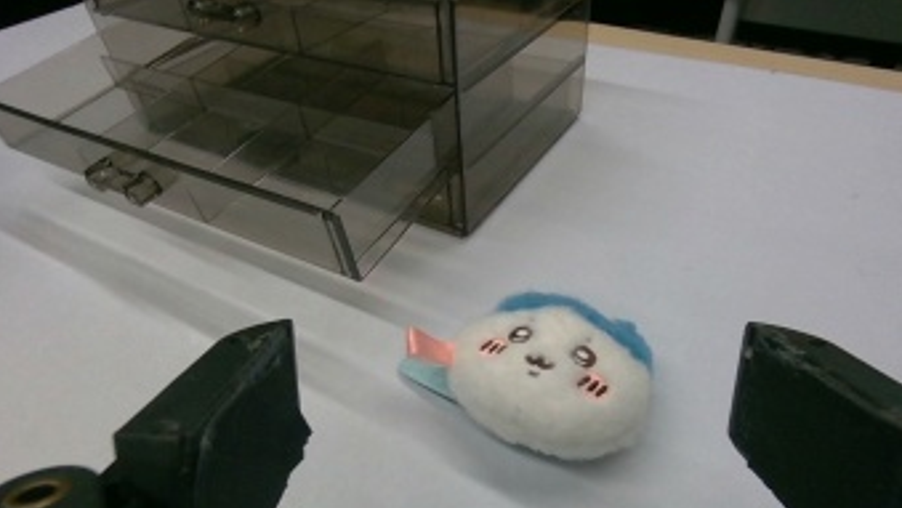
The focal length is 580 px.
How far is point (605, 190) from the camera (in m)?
0.287
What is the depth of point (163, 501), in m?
0.063
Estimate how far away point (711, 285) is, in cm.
23.6
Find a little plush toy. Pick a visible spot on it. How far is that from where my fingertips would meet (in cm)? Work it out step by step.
Where the fingertips would meet: pixel (510, 360), depth ≈ 11.2 cm
Little plush toy: pixel (546, 365), depth ≈ 17.2 cm
Ahead = object depth - fingertip depth = 17.2 - 11.2 = 6.0 cm
Right of the fingertips ≈ 1.6 cm
Down from the fingertips ≈ 0.6 cm
Distance = sqrt(ahead^2 + right^2 + down^2) = sqrt(6.0^2 + 1.6^2 + 0.6^2) = 6.2 cm
